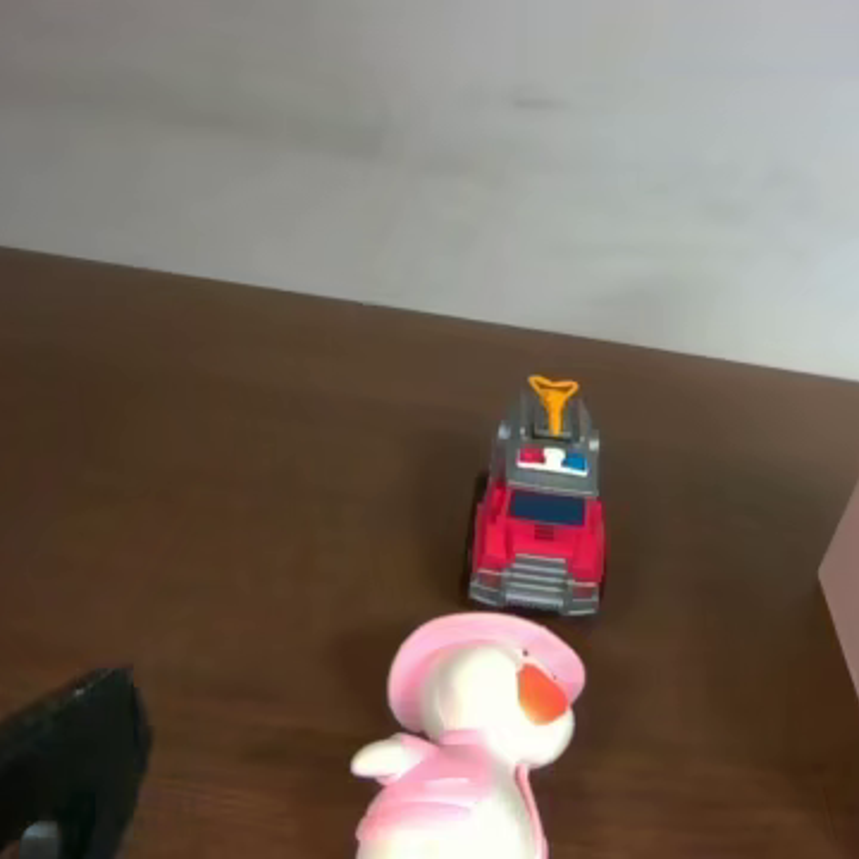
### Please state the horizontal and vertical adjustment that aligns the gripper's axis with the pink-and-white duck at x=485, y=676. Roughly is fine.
Left 1 centimetre, then down 10 centimetres

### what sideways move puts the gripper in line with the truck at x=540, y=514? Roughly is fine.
Right 1 centimetre

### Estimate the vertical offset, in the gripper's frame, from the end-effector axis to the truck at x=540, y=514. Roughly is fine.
Down 10 centimetres

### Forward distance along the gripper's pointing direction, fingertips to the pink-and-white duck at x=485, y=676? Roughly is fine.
11 centimetres

